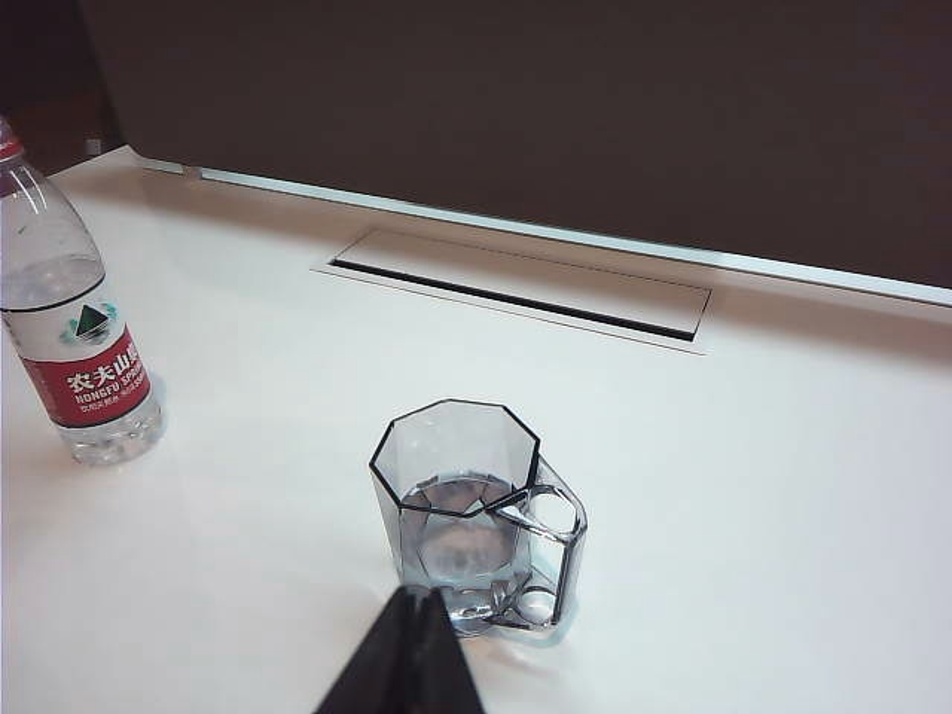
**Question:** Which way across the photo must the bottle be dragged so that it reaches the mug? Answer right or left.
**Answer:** right

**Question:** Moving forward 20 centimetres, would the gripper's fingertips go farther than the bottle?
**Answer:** No

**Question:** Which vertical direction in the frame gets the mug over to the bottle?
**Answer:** up

